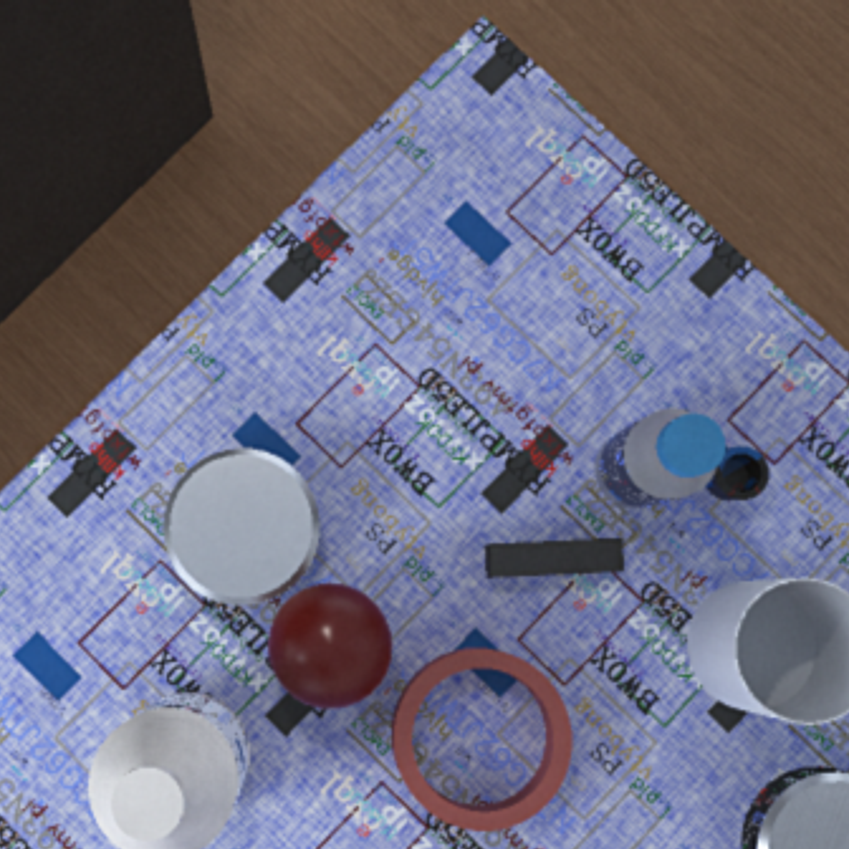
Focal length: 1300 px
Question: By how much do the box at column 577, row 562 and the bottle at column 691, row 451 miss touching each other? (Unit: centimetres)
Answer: About 1.9cm

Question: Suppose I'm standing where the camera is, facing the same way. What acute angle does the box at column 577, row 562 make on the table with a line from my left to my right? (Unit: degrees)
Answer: About 3 deg

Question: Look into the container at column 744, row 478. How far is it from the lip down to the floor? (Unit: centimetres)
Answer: About 1.9cm

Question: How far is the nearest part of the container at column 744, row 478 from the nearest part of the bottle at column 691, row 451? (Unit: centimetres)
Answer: About 1.5cm

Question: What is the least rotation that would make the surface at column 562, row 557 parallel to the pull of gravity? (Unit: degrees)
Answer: About 90 deg

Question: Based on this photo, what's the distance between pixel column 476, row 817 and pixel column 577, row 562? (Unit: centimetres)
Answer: About 14.8cm

